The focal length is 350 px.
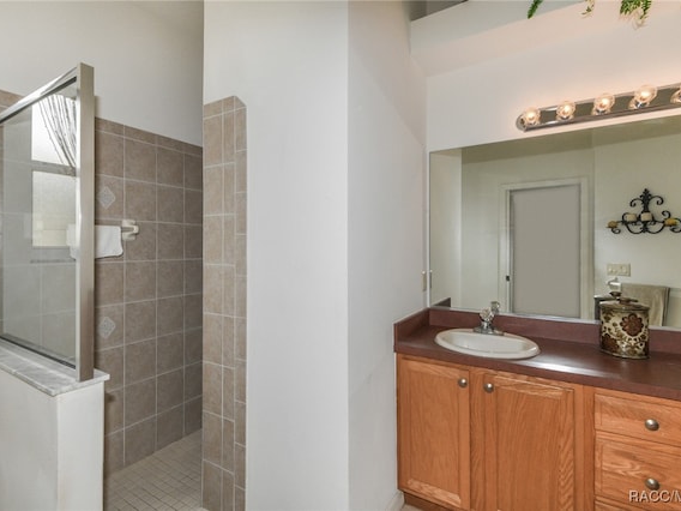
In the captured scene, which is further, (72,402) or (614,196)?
(614,196)

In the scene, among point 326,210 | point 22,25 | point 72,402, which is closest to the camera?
point 72,402

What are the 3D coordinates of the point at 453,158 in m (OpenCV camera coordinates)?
(0.73, -0.62, 2.24)

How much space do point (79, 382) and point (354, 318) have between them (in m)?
0.97

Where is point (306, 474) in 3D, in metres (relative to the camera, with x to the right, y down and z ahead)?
(-0.15, 0.93, 1.47)

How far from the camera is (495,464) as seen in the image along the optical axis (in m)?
1.58

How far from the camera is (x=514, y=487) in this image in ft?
5.04

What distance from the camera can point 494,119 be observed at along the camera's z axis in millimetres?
2101

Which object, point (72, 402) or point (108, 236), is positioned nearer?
point (72, 402)

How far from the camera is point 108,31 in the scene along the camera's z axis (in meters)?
2.08

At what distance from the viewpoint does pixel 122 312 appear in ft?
7.07

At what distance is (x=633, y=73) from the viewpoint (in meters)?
1.77

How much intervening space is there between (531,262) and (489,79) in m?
1.12

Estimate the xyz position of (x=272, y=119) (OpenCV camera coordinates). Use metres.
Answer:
(-0.31, -0.62, 1.57)

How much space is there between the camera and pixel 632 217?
1.74 metres

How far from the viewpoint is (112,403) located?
2.07 meters

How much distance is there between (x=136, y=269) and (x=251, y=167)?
1182 millimetres

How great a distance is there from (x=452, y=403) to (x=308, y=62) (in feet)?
5.56

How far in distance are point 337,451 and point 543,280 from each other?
56.7 inches

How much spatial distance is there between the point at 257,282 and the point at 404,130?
1.17 metres

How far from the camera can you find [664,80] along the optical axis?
171cm

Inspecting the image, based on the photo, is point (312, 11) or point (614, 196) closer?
point (312, 11)

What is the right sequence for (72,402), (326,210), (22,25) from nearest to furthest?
(72,402)
(326,210)
(22,25)
